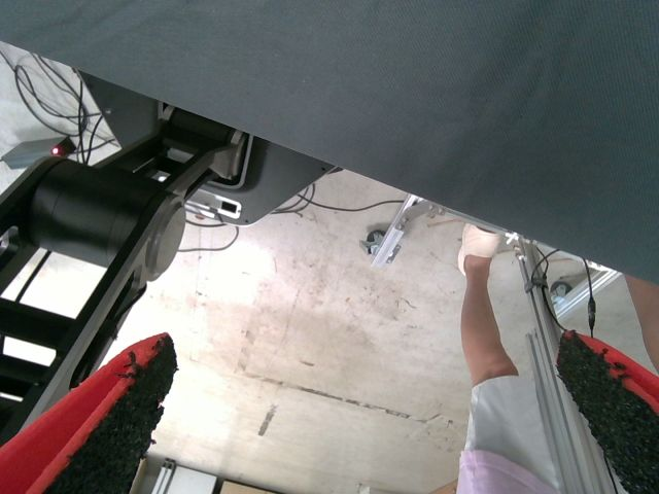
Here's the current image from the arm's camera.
> Of the spot at (164, 210) and the spot at (614, 154), is the latter farther from the camera? (yes/no)
No.
> Depth estimate for the spot at (480, 120), please.
Seen from the camera, the spot at (480, 120) lies at a depth of 193 millimetres.
> In this image, which is closer: the spot at (356, 342) or the spot at (264, 133)?
Of the spot at (356, 342) and the spot at (264, 133), the shallower in depth is the spot at (264, 133).
> what's the real distance the spot at (480, 120) to the spot at (412, 250)
The Euclidean distance from the spot at (480, 120) to the spot at (412, 250) measures 1260 millimetres.
